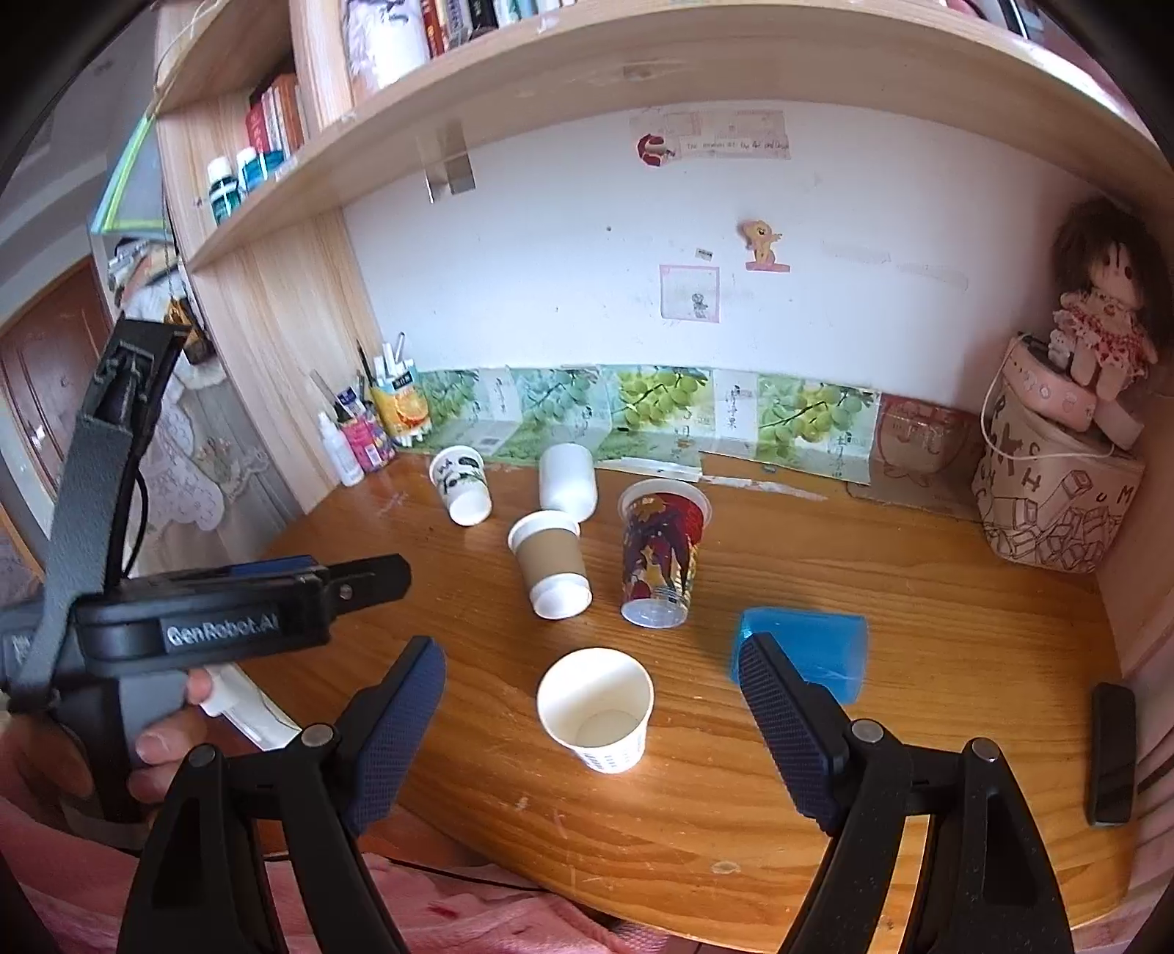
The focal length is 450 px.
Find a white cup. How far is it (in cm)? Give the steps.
Pixel: (564, 465)
Edges: (540, 483), (595, 481)
Size in the image = √((595 - 540)² + (483 - 481)²) = 55 px
Actual size ≈ 6.3 cm
Depth = focal length · actual size / size in the image = 450 · 6.3 / 55 = 51.5 cm
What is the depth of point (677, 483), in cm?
41.1
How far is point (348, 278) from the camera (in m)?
0.612
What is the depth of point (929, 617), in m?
0.339
